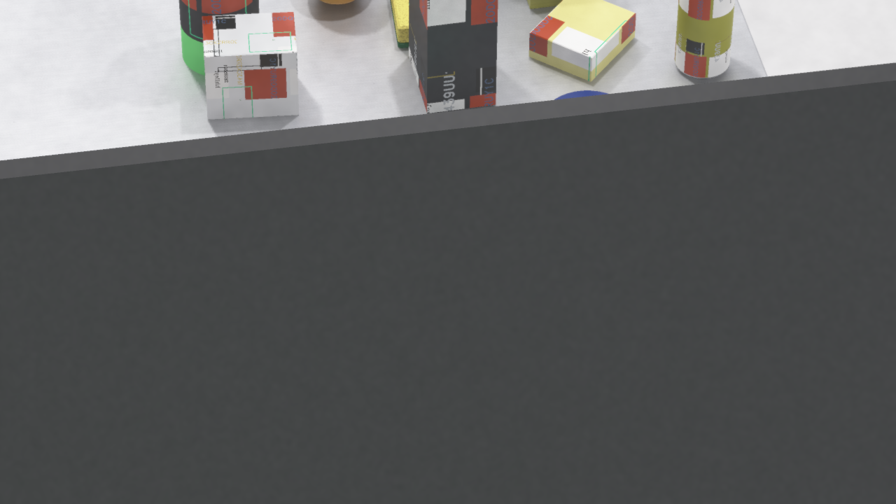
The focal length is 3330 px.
[INFO] width of the box near <250, 65> (cm): 9
